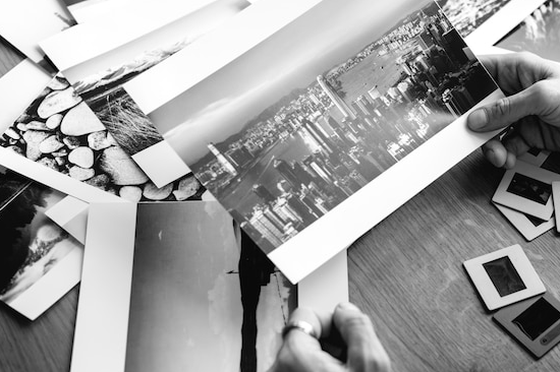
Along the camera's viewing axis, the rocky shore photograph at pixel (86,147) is 78.7 centimeters out.
